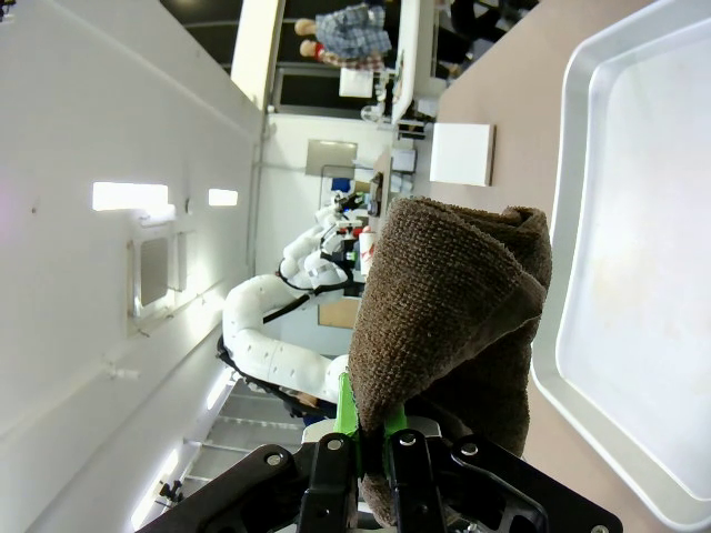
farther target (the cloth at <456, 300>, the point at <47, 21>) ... The point at <47, 21>.
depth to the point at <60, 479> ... 1.73 metres.
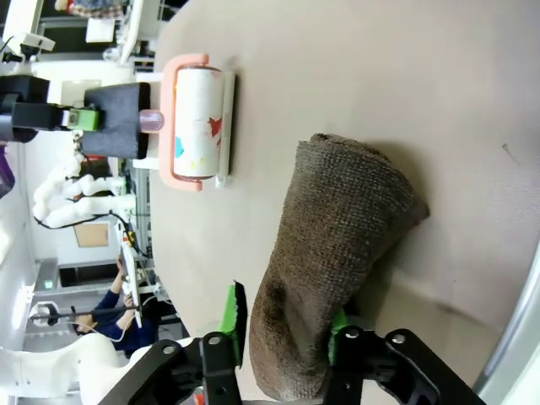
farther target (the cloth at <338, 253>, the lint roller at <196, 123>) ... The lint roller.
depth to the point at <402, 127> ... 0.15 metres.
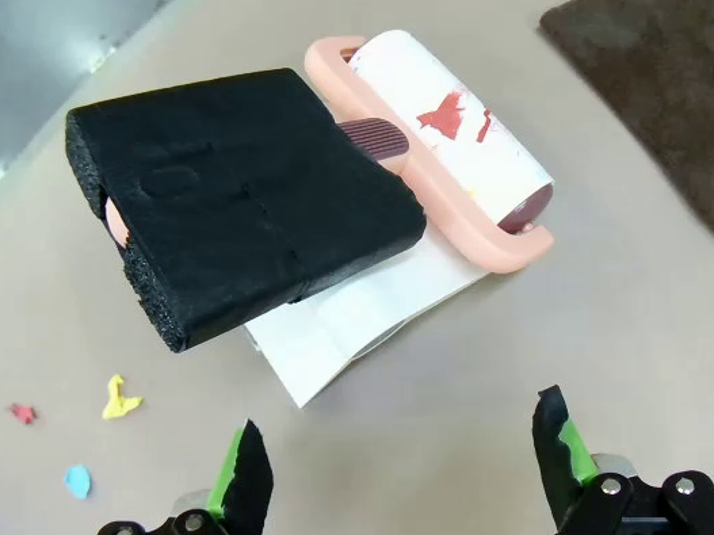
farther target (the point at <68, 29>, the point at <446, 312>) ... The point at <68, 29>.
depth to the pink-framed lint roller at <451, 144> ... 0.19 metres.
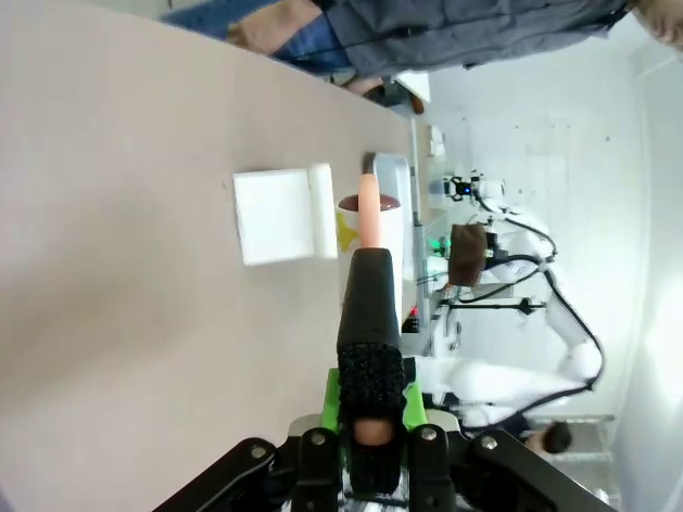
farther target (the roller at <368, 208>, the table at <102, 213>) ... The table.
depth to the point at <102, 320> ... 0.27 metres.
